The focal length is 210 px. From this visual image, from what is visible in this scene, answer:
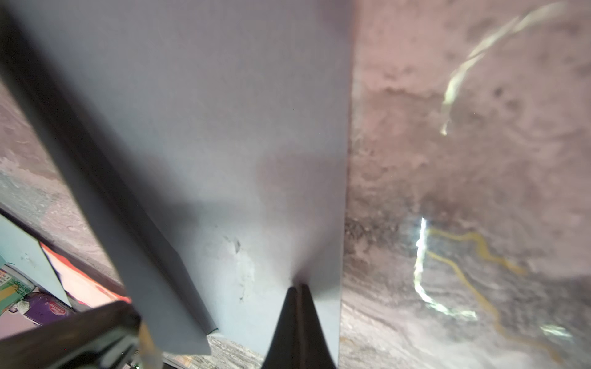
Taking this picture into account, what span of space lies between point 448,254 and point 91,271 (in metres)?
0.279

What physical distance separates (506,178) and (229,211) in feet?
0.274

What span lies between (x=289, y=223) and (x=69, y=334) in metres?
0.071

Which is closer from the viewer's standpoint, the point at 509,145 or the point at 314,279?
the point at 509,145

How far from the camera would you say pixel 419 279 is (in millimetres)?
71

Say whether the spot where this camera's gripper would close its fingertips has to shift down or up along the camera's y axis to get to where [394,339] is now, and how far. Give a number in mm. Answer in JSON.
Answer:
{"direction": "down", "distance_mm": 18}

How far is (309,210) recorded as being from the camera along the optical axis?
7.0 centimetres

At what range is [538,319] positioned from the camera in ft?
0.211

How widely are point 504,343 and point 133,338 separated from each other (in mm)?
130

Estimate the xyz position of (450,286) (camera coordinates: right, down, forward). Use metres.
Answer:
(0.051, 0.033, 0.068)

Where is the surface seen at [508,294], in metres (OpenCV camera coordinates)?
(0.065, 0.032, 0.063)

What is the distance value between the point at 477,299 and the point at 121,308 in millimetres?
117

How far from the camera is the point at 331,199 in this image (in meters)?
0.065

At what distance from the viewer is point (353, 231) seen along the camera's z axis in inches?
2.70

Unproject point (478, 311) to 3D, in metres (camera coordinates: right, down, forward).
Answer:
(0.062, 0.041, 0.070)

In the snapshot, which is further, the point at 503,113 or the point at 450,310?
the point at 450,310

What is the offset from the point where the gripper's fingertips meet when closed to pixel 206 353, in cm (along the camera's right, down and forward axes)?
(-8.4, 9.9, 9.8)

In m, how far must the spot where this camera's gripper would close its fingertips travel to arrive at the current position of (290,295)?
0.012

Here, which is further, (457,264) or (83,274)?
(83,274)

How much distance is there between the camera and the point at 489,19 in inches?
1.37

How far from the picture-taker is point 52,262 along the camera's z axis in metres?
0.213

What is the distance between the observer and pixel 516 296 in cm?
6.2

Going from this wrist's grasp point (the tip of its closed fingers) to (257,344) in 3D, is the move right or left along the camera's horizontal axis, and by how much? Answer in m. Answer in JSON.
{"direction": "left", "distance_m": 0.030}

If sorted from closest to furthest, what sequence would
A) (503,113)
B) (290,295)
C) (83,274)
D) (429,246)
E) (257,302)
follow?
(503,113), (429,246), (290,295), (257,302), (83,274)

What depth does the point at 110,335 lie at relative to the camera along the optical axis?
2.51 inches

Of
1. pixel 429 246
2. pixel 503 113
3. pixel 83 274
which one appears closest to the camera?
pixel 503 113
